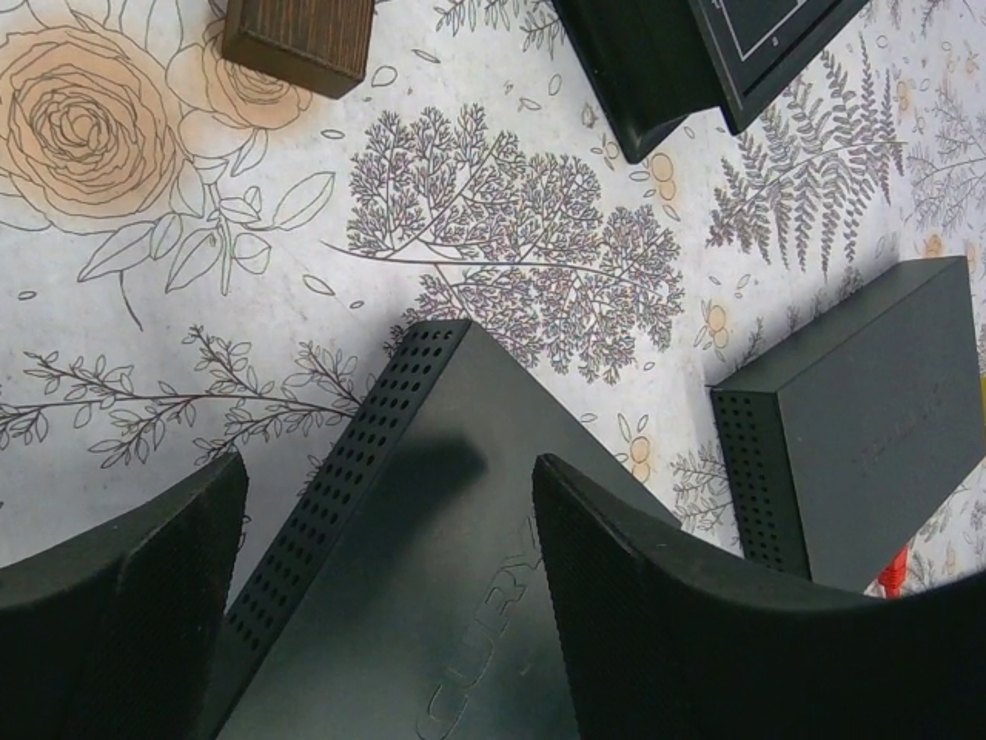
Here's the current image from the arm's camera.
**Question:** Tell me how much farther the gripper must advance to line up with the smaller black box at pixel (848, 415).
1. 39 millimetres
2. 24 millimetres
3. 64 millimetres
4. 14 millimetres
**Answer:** 3

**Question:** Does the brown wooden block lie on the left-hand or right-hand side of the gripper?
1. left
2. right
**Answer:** 1

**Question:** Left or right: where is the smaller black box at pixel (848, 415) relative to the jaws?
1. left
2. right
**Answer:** 2

